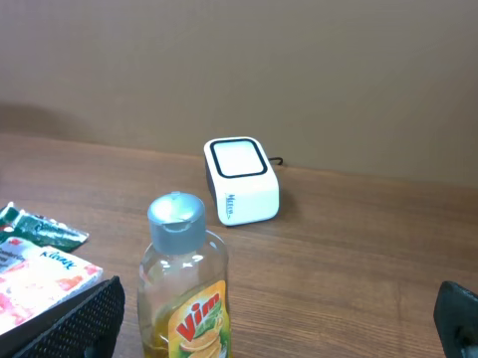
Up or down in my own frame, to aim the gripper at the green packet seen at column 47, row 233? Down
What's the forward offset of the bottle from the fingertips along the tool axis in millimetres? 71 millimetres
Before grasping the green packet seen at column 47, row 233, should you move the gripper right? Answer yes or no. No
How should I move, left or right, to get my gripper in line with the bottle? Left
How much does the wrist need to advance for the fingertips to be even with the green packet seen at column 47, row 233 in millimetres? 266 millimetres
